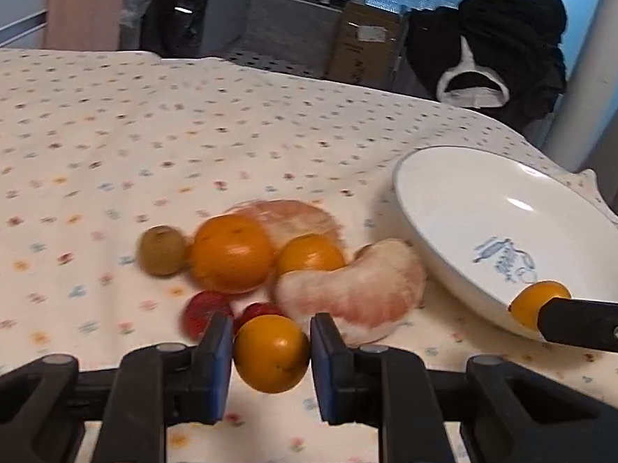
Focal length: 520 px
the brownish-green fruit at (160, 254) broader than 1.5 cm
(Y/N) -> Y.
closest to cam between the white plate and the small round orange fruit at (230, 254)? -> The small round orange fruit.
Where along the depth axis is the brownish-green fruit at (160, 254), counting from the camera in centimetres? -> Roughly 26.1 cm.
